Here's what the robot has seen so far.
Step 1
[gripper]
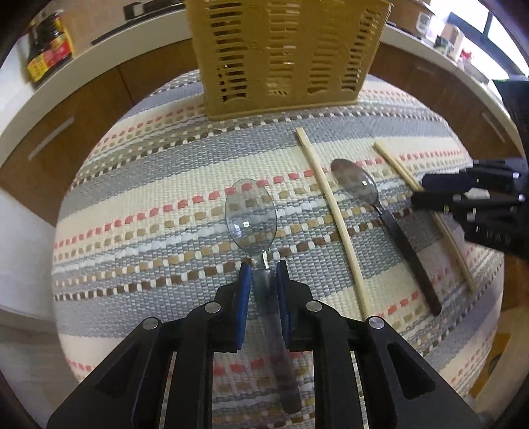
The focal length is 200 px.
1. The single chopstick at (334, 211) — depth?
About 14.5 cm.
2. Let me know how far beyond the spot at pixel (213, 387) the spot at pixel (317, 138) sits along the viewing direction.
About 8.0 cm.
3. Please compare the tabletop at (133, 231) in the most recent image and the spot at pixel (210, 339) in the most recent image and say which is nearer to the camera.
The spot at pixel (210, 339) in the most recent image.
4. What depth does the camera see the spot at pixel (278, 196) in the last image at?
About 15.3 cm.
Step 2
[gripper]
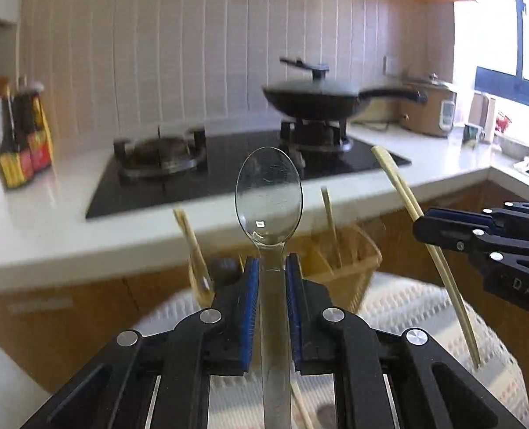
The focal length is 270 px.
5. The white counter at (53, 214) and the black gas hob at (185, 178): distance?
About 27.5 cm.
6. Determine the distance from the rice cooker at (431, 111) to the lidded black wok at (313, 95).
About 66.1 cm.
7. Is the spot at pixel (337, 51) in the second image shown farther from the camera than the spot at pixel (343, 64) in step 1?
Yes.
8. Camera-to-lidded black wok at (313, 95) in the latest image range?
About 57.0 cm.
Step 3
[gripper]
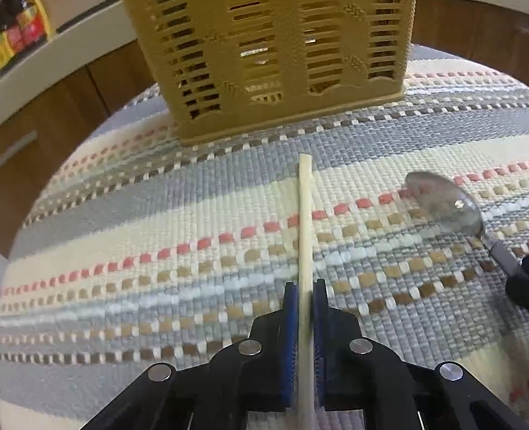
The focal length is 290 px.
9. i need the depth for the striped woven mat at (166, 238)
About 16.6 cm.
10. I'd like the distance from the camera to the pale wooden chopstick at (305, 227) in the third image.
About 14.8 cm.
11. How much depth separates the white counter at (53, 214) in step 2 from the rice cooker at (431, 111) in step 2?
About 49.3 cm.
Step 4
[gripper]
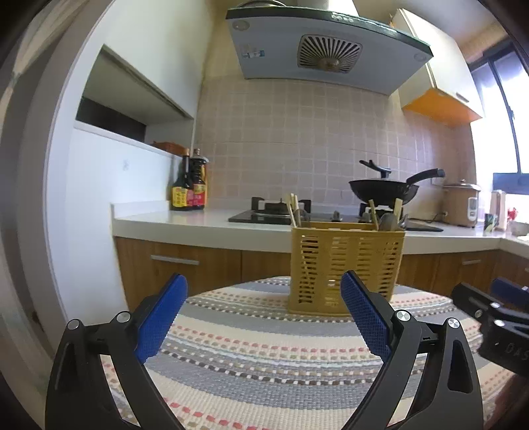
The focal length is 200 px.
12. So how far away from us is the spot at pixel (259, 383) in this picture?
About 16.6 cm.
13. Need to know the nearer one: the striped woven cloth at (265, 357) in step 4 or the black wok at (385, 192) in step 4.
The striped woven cloth.
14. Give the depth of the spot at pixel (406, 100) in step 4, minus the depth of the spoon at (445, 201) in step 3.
71.6 cm.
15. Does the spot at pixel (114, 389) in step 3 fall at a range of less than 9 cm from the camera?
No.
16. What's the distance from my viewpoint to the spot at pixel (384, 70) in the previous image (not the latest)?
About 18.0 cm.
